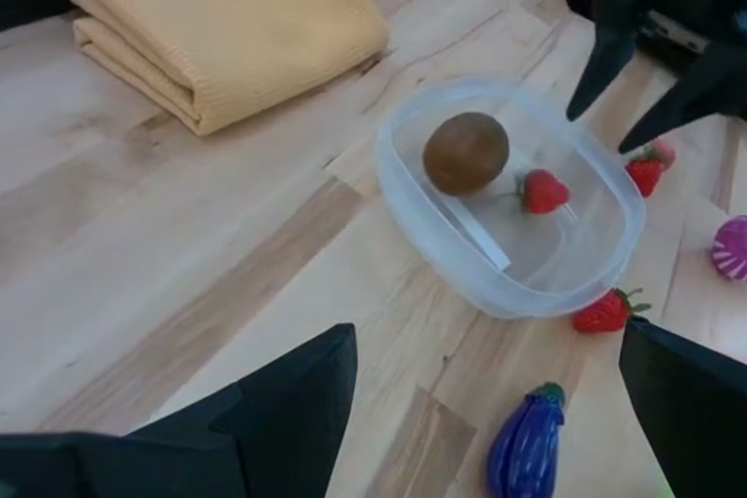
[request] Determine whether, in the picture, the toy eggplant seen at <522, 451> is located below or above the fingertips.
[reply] below
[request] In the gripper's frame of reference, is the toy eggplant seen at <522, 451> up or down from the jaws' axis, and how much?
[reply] 10.9 centimetres down
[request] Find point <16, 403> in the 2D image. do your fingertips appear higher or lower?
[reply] higher
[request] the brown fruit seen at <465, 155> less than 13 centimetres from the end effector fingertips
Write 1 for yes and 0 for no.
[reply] 0
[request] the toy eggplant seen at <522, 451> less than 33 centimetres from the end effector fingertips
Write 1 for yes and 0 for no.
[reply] 1
